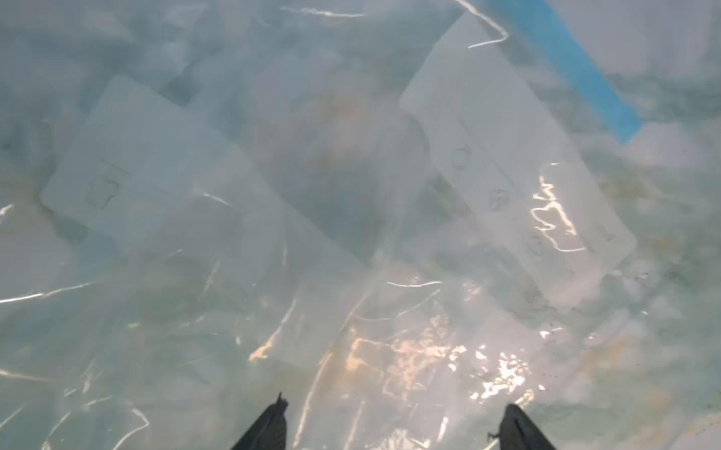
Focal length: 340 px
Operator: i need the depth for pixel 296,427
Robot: 0.177 m
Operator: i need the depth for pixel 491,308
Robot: 0.171 m
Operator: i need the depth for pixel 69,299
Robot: 0.168 m
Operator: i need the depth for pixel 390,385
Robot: 0.175 m
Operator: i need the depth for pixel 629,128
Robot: 0.162 m
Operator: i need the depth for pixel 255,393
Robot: 0.175 m
